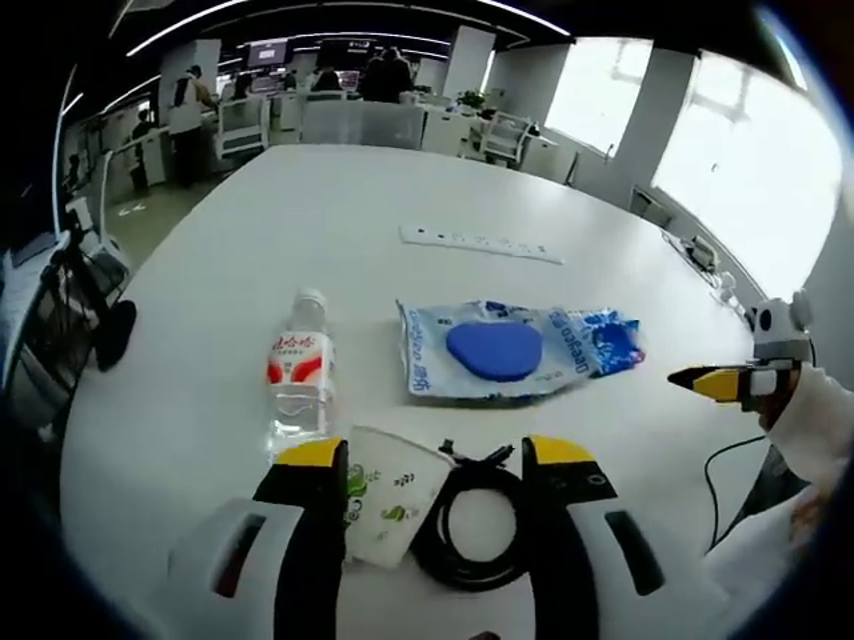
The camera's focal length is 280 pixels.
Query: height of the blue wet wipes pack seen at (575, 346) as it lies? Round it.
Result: 4 cm.
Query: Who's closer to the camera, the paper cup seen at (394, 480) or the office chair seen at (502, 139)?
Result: The paper cup.
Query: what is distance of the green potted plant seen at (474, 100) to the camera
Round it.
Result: 275 cm.
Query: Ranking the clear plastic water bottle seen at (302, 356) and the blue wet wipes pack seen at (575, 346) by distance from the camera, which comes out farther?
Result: The blue wet wipes pack.
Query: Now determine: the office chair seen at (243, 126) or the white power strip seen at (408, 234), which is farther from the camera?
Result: The office chair.
